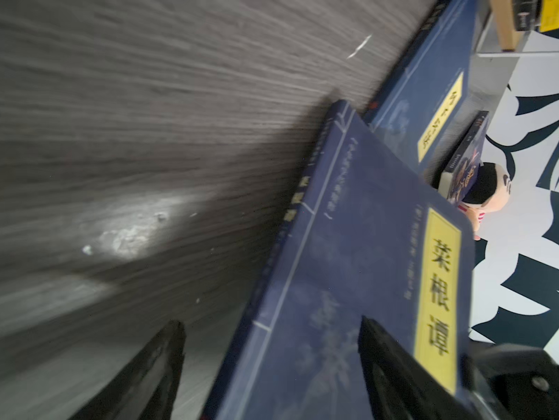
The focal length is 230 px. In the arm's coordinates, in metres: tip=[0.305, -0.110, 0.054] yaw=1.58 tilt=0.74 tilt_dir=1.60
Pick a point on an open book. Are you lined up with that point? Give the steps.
Open book: pixel (344, 272)
Spot straight below the gripper: (268, 335)
Error right in the picture ≈ 0.051 m
Error up in the picture ≈ 0.003 m
Picture right, in the arm's axes = (cos(yaw), sin(yaw)) = (cos(1.58), sin(1.58)) = (-0.009, 1.000)
Picture up, in the arm's axes = (-sin(yaw), cos(yaw)) = (-1.000, -0.009)
Move = error right · picture right + error up · picture up = 0.051 · (-0.009, 1.000) + 0.003 · (-1.000, -0.009) = (-0.003, 0.051) m
New position = tip + move = (0.305, -0.110) + (-0.003, 0.051) = (0.302, -0.059) m
Length of the move = √((-0.003)² + 0.051²) = 0.051 m
Lined up (within 0.02 m)? 0.051 ≥ 0.02, so no
